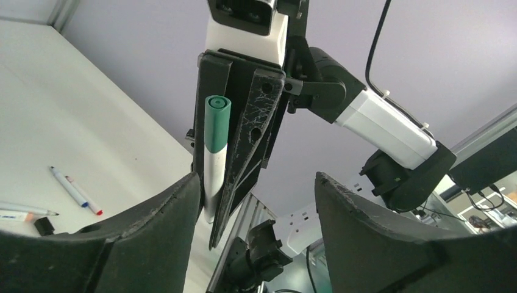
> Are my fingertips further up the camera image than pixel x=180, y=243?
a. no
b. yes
b
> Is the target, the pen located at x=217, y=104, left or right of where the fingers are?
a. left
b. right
a
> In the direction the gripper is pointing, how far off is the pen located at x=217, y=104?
17 mm
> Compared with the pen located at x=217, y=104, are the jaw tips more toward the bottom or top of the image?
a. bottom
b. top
a
